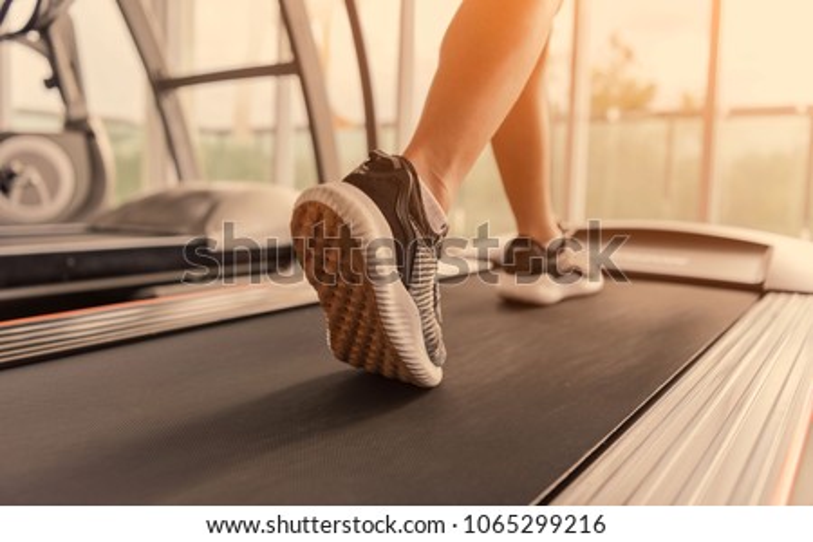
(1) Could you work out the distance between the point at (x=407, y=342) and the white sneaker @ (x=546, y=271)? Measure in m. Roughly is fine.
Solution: The distance separating the point at (x=407, y=342) and the white sneaker @ (x=546, y=271) is roughly 0.7m.
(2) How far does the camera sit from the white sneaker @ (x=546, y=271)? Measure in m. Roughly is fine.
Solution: In camera coordinates, the white sneaker @ (x=546, y=271) has a depth of 1.9m.
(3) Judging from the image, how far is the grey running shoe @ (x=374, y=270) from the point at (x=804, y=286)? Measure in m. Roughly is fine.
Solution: Straight-line distance, the grey running shoe @ (x=374, y=270) to the point at (x=804, y=286): 1.2m.
